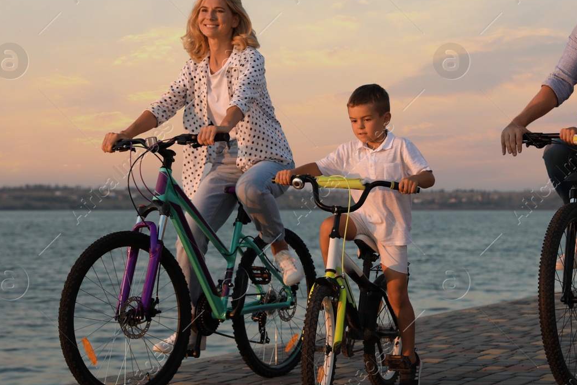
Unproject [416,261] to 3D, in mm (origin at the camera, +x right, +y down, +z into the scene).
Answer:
(4744, 2563, 32311)

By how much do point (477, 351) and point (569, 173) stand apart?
187 centimetres

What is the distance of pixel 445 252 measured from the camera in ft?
128

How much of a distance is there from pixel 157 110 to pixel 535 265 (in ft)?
90.5

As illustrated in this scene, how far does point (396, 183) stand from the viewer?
4.40 m

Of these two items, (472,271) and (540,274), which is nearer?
(540,274)

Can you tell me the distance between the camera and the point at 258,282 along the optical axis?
5461 mm

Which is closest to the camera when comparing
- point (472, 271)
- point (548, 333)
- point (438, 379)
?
point (548, 333)

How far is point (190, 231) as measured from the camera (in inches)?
200

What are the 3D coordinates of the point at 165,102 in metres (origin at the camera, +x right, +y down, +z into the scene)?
(-0.79, -0.58, 5.67)

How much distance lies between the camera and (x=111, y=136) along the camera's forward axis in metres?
5.01

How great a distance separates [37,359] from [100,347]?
8.39 metres

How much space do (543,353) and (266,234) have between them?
90.9 inches

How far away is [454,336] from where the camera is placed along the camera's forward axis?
722 centimetres

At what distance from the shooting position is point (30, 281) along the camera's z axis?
28080 millimetres

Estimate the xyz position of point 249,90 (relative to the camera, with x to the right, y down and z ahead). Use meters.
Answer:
(-0.24, -0.62, 5.35)

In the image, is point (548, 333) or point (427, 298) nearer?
point (548, 333)

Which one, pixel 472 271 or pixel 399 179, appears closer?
pixel 399 179

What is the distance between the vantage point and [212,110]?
5.64 m

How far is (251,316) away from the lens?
18.2 feet

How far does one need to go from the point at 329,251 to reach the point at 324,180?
373mm

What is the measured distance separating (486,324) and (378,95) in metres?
3.89

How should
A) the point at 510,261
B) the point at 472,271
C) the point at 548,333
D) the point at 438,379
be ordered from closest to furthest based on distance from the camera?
the point at 548,333, the point at 438,379, the point at 472,271, the point at 510,261
